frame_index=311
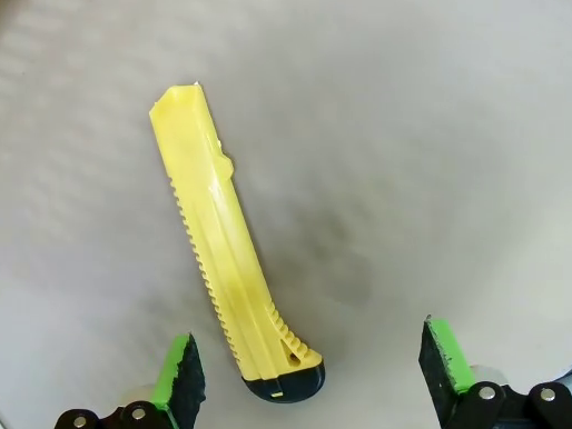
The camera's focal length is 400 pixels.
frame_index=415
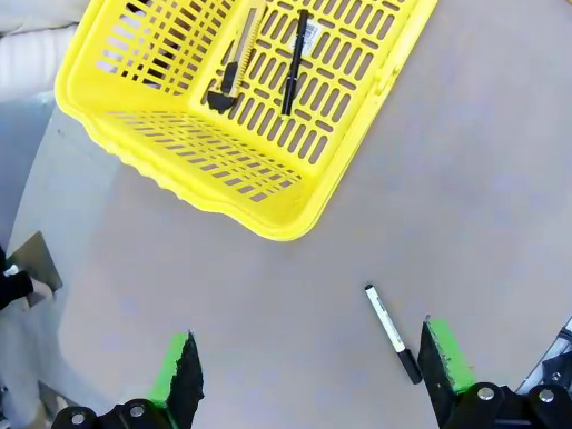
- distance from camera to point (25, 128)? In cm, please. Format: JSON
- {"answer_cm": 166.7}
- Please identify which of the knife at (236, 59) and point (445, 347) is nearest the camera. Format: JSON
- {"answer": "point (445, 347)"}
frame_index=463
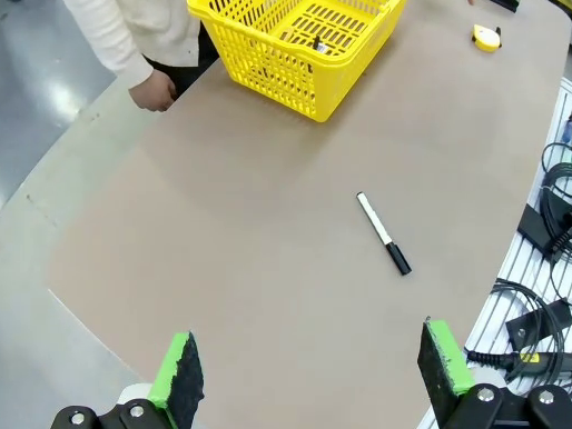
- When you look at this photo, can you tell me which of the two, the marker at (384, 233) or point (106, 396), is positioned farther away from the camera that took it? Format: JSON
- {"answer": "point (106, 396)"}
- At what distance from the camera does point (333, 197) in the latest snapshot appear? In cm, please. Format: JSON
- {"answer_cm": 59.3}
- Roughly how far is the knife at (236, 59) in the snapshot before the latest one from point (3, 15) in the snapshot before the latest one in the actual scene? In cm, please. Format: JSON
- {"answer_cm": 28.4}
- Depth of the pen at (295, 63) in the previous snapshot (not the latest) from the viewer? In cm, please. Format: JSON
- {"answer_cm": 42.6}
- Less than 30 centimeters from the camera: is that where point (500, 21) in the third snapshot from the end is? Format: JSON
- {"answer": true}
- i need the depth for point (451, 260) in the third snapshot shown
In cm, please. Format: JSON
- {"answer_cm": 55.0}
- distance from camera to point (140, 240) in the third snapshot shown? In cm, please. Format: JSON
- {"answer_cm": 57.4}
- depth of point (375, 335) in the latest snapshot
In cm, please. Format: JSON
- {"answer_cm": 51.6}
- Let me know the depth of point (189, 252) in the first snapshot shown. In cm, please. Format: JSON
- {"answer_cm": 16.7}
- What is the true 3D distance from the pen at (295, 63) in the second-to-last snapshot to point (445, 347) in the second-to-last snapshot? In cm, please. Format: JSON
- {"answer_cm": 37.0}
